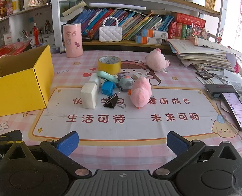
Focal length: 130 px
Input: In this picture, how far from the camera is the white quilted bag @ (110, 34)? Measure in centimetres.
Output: 67 cm
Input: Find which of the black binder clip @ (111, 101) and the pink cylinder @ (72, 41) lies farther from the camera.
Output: the pink cylinder
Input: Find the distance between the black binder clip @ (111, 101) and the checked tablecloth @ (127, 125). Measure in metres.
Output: 0.07 m
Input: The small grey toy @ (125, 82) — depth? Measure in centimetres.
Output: 38 cm
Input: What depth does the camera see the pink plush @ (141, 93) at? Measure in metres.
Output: 0.32 m
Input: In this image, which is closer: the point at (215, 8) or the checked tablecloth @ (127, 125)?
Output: the checked tablecloth @ (127, 125)
